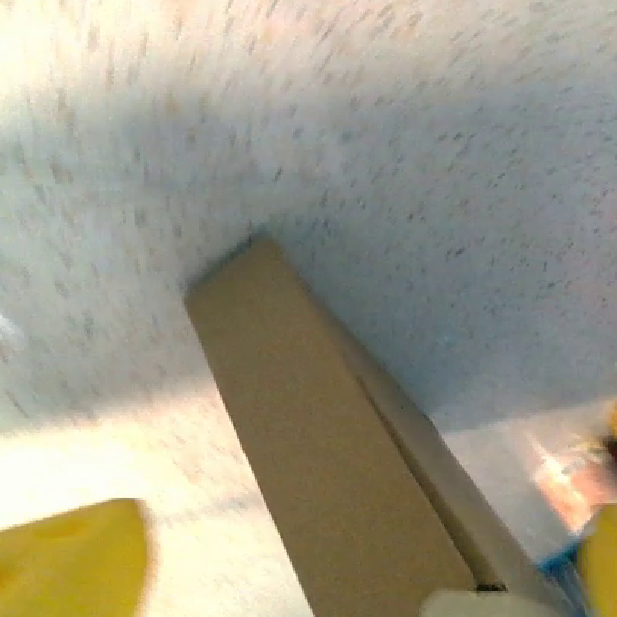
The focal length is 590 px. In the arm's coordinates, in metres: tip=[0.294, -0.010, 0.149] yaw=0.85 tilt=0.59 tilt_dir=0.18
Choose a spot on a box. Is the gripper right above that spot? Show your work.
Box: at (383, 522)
Where the gripper would land: (154, 129)
Offset right in the image ≈ 0.017 m
Offset up in the image ≈ -0.062 m
Image right, in the arm's axes = (cos(yaw), sin(yaw)) = (cos(0.85), sin(0.85)) = (0.660, 0.751)
Image up, in the arm's axes = (-sin(yaw), cos(yaw)) = (-0.751, 0.660)
Move = offset right * image right + offset up * image up = 0.017 * (0.660, 0.751) + (-0.062) * (-0.751, 0.660) = (0.058, -0.028) m
New position = tip + move = (0.294, -0.010) + (0.058, -0.028) = (0.352, -0.038) m
Length of the move = sqrt(0.058^2 + (-0.028)^2) = 0.064 m
Lined up (within 0.02 m)? 0.064 >= 0.02, so no
